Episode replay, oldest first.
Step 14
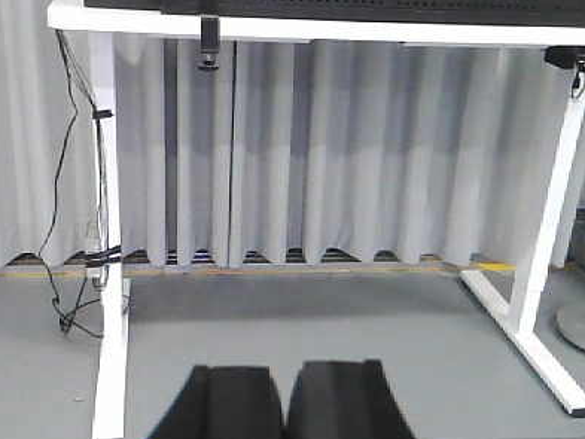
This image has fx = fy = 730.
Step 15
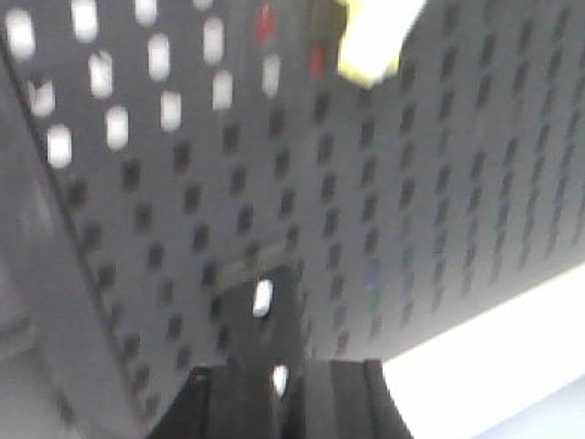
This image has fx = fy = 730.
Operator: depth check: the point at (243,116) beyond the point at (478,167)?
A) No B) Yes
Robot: A
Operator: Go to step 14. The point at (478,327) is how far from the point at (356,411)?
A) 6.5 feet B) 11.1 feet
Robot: A
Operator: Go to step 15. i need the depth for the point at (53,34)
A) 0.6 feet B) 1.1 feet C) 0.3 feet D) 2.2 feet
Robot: A
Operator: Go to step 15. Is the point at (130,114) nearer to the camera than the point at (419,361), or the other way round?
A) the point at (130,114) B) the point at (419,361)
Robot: A
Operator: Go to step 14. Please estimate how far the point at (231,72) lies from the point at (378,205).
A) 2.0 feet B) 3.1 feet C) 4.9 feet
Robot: A
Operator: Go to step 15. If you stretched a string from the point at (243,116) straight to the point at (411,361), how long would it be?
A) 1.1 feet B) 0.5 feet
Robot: B
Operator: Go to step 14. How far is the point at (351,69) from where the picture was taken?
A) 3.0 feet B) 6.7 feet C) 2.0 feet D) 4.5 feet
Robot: B
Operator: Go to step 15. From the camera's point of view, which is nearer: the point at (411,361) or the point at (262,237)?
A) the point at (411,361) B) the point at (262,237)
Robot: B
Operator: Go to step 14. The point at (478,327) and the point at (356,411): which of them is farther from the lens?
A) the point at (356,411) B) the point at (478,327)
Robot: B
